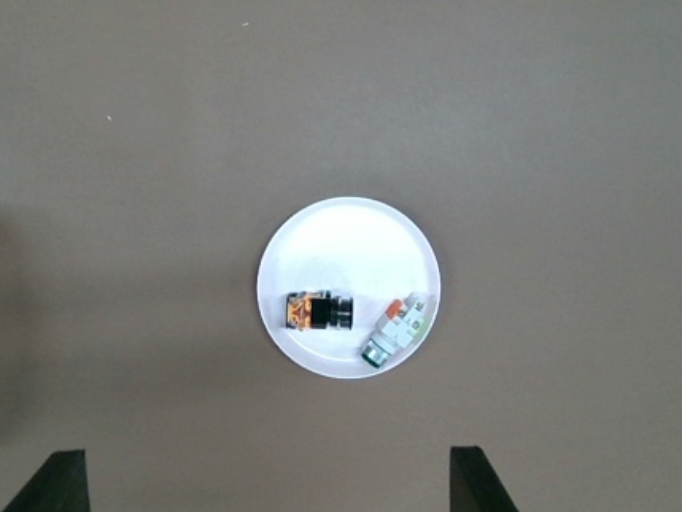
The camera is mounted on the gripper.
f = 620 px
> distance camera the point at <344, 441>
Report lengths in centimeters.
About 65.6 cm.
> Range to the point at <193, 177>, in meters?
About 0.621 m.
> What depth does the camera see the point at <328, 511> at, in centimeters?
About 66.2 cm.
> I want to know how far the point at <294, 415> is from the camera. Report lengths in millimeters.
About 651 mm.
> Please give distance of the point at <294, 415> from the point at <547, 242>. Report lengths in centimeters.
About 31.9 cm.
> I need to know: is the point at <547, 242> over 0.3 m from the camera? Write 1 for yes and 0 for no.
1
